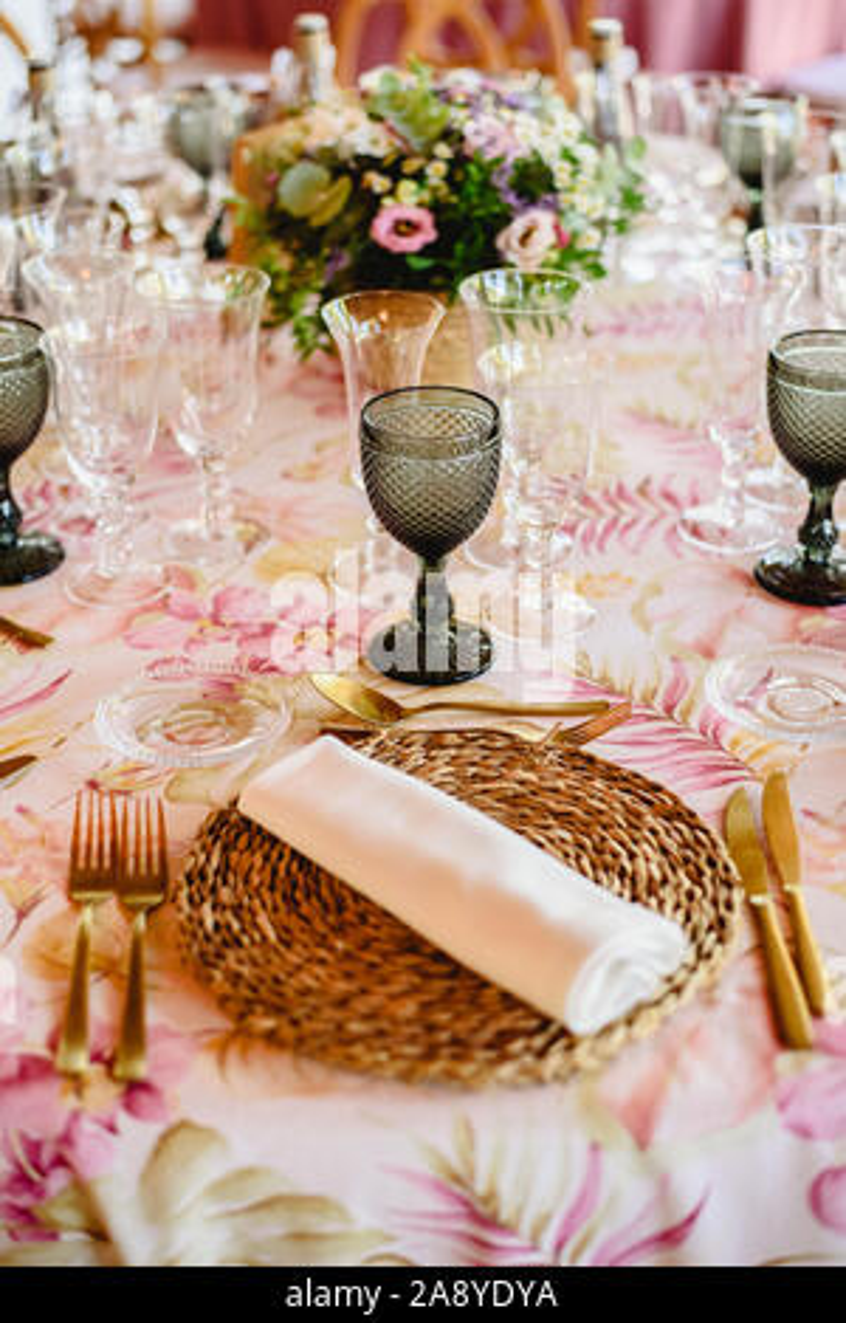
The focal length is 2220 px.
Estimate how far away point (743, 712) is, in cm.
137.8
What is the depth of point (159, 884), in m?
1.214
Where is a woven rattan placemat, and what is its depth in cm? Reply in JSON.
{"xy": [413, 985], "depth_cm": 113.4}
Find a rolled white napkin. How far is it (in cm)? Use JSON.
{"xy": [466, 887], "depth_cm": 115.4}
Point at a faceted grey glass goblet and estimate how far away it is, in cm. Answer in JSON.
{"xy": [430, 517], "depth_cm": 139.4}
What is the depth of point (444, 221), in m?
1.724
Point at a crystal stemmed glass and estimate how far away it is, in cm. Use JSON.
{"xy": [370, 373], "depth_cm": 154.0}
